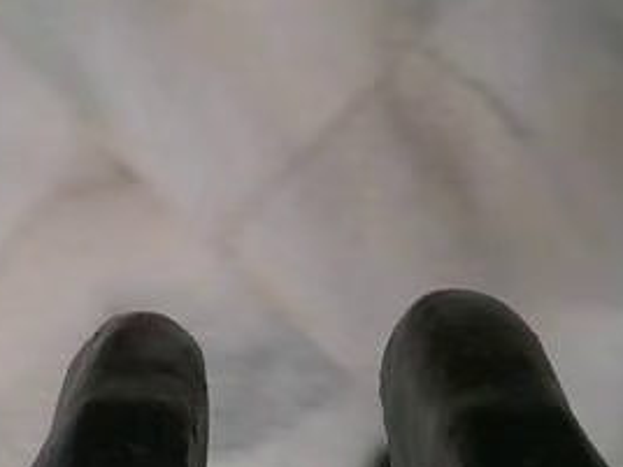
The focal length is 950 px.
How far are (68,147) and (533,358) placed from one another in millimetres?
630

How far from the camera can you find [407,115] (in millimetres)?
668

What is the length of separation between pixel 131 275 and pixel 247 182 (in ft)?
0.346

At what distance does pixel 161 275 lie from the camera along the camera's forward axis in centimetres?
66.4

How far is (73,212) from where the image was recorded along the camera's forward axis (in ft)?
2.212

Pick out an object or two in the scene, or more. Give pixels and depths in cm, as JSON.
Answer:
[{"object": "floor", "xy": [296, 87], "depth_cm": 67.5}]

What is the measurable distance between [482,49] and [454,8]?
35 millimetres

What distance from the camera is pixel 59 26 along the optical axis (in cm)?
69.3

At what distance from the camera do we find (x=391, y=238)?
657 mm

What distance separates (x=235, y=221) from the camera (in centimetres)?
66.5

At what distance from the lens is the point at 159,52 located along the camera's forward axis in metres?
0.684

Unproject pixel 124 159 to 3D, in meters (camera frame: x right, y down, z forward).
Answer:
(-0.134, -0.052, 0.676)

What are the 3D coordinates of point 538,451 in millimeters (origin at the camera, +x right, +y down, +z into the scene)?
(16, 16, 68)

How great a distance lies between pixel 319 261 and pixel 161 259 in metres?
0.112

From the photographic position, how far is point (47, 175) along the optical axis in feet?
2.229
